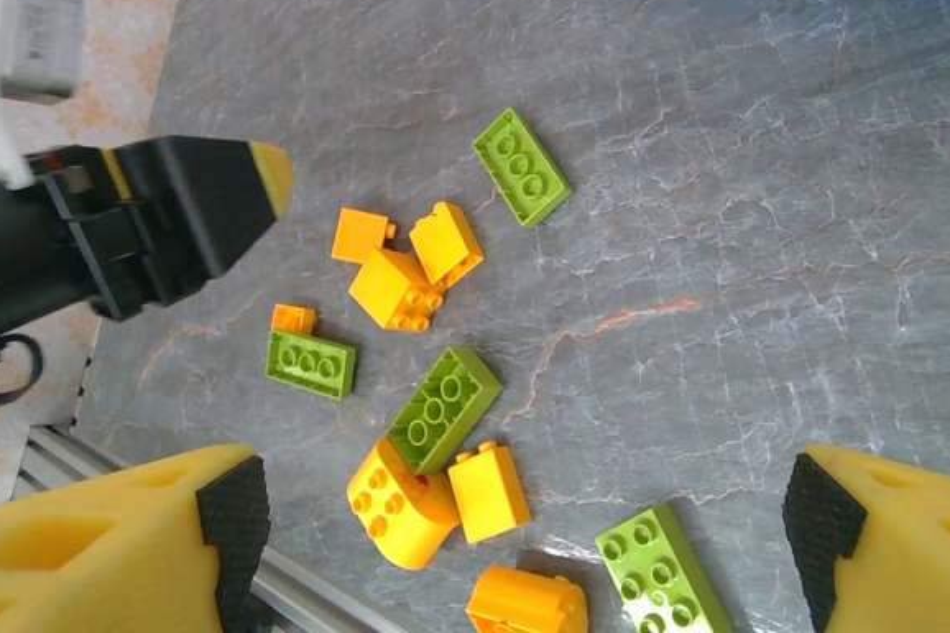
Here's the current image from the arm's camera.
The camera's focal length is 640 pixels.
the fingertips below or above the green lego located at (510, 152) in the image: below
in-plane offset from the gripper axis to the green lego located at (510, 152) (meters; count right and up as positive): -0.007, -0.043
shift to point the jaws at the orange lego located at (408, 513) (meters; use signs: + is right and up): -0.057, -0.190
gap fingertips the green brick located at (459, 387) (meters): 0.259
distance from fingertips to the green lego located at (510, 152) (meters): 0.275
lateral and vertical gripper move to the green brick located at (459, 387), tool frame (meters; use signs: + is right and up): -0.035, -0.153
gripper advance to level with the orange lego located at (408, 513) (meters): 0.154
